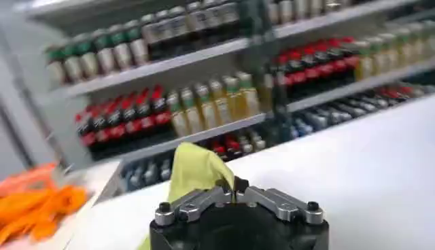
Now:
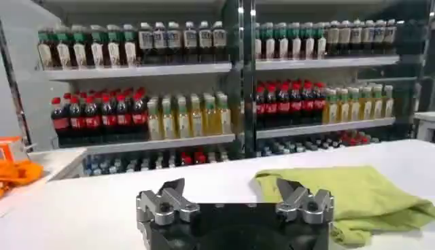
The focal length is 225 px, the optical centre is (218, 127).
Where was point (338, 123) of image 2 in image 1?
[374, 77]
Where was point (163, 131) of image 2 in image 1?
[190, 125]
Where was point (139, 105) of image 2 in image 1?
[160, 104]
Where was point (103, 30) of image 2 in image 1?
[107, 34]
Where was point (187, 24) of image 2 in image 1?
[192, 5]
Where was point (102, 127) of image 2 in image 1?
[128, 134]
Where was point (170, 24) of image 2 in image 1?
[174, 10]
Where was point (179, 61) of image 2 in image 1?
[190, 48]
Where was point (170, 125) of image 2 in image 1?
[195, 117]
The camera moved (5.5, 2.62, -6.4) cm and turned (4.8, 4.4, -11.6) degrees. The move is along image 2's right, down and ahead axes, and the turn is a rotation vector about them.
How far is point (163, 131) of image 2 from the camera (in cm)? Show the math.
Same point in image 1: (190, 125)
Lens distortion: small
Without the rotation = (190, 125) rotated by (-4.8, -4.4, 11.6) degrees = (171, 136)
Disparity in x = 171 - 163 = 8 px, too small to triangulate
Estimated depth: about 115.4 cm
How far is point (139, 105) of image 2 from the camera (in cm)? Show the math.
Same point in image 1: (160, 104)
Lens distortion: small
Without the rotation = (160, 104) rotated by (-4.8, -4.4, 11.6) degrees = (146, 109)
Disparity in x = 146 - 139 = 7 px, too small to triangulate
Estimated depth: about 110.2 cm
